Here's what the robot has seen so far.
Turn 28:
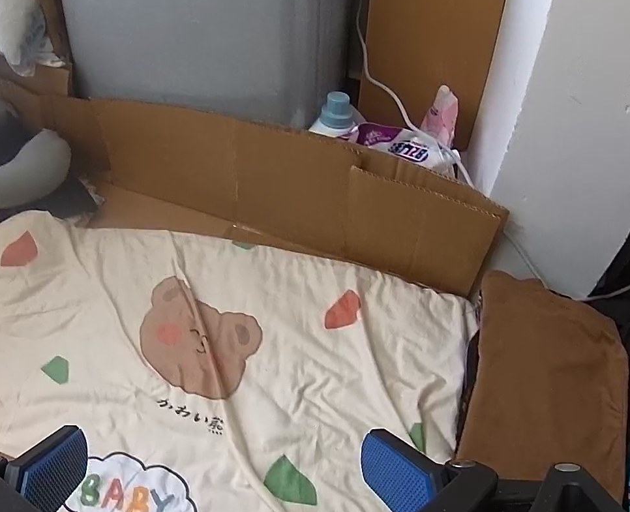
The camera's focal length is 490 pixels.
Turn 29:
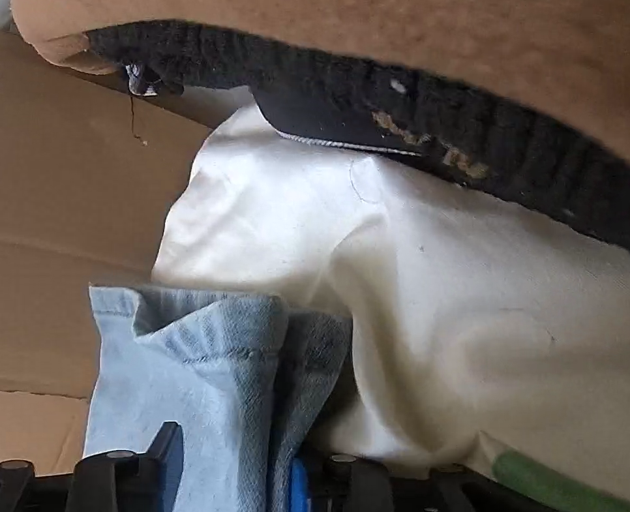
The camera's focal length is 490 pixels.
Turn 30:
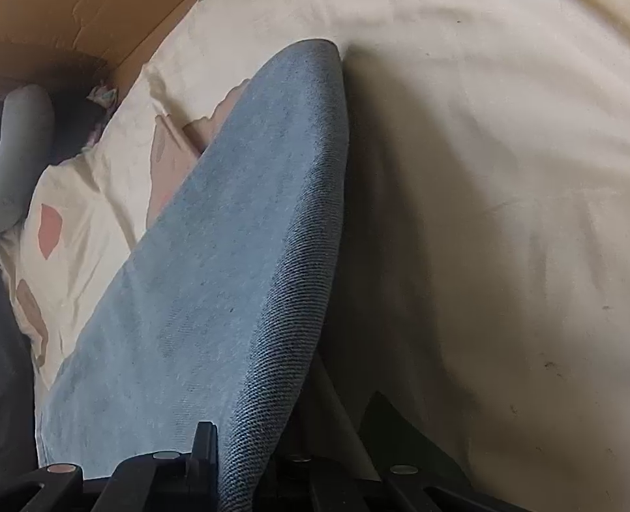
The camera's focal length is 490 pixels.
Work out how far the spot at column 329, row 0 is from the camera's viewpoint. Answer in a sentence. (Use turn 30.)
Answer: I'd estimate 27.2 centimeters.
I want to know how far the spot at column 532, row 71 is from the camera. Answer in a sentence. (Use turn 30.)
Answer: I'd say 16.5 centimeters.
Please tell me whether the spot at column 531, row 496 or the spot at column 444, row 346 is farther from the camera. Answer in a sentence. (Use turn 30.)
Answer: The spot at column 444, row 346 lies farther out.
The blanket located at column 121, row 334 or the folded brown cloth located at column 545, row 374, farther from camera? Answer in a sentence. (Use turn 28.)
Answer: It would be the blanket.
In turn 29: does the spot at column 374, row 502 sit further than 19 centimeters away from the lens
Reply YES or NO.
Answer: NO.
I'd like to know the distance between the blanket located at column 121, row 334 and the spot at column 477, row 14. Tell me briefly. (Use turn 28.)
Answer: 84.6 centimeters or so.
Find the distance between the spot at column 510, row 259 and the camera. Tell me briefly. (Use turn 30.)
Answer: 16.4 centimeters, roughly.
